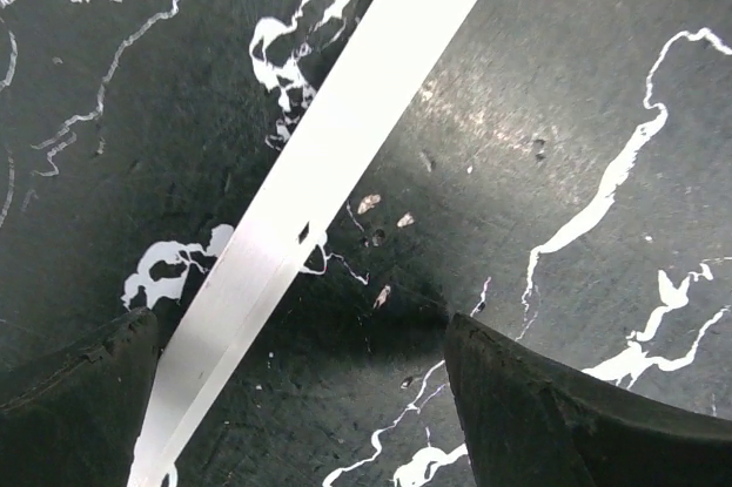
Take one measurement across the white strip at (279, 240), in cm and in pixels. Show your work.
Physical size ~ 2.1 cm
Opposite edges: (243, 217), (305, 258)
Size in the image = sqrt((305 - 243)**2 + (258 - 217)**2) = 74 px
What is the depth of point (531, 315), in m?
0.15
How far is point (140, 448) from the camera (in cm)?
16.9
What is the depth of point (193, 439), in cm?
17.0
